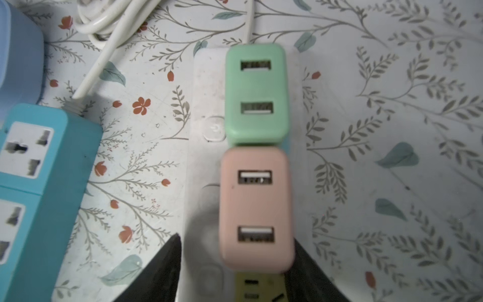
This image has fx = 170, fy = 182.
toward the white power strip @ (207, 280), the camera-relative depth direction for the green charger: farther
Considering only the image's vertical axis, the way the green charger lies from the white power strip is up.
